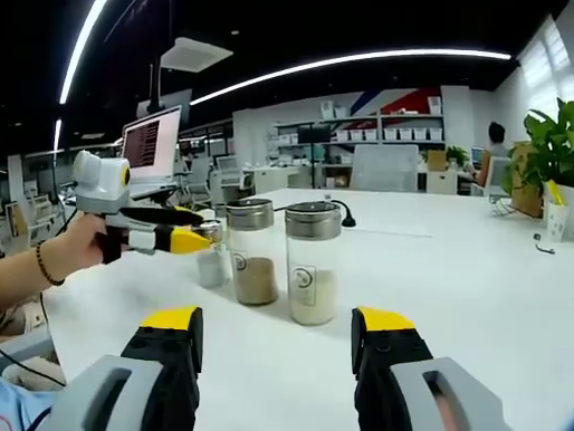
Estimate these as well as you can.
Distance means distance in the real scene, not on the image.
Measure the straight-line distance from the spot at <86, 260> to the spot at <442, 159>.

~3.10 metres

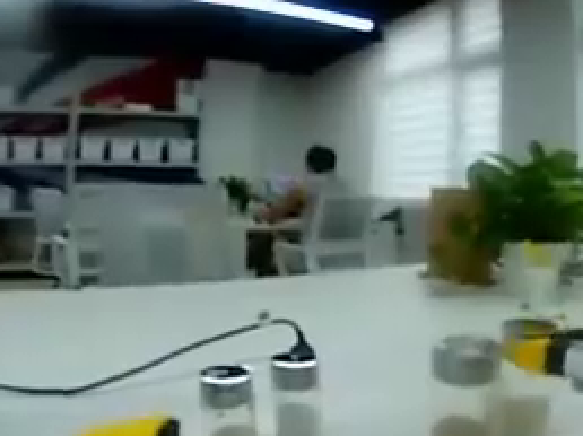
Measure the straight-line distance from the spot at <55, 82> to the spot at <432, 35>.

~4.01 metres

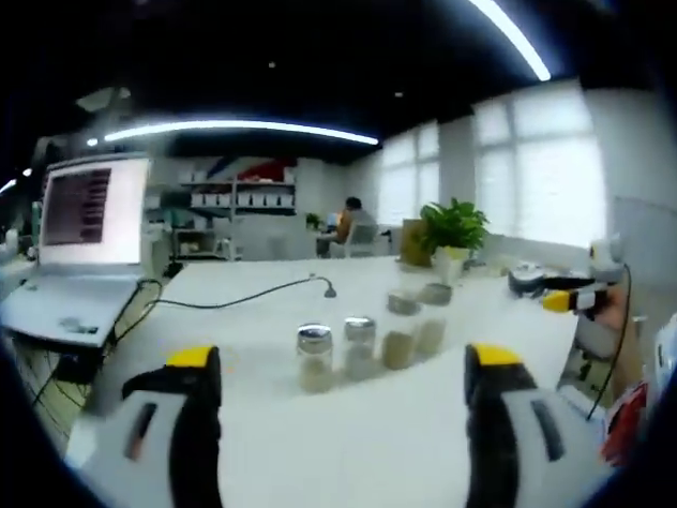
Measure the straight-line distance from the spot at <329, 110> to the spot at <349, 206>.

~1.83 metres

